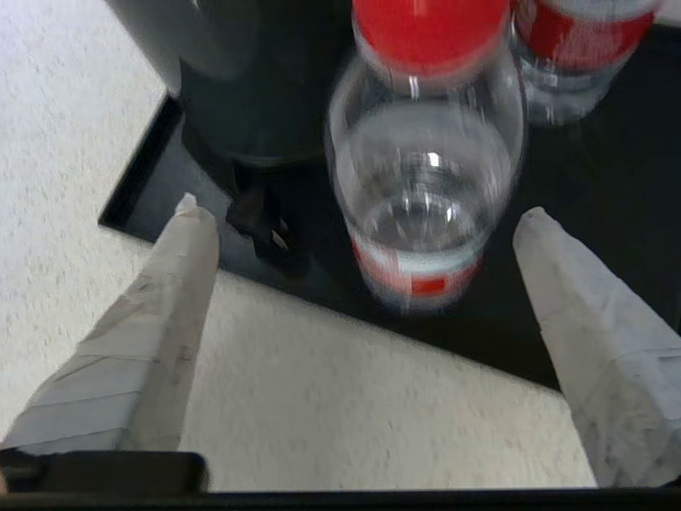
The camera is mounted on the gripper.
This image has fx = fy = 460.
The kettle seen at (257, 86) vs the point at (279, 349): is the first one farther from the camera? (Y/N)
N
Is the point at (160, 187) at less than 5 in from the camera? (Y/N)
N
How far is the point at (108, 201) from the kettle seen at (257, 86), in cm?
13.7 cm
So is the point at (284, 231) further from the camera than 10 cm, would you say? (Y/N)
Y
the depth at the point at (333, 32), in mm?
211 mm
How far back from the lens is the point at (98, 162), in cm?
29.5 cm
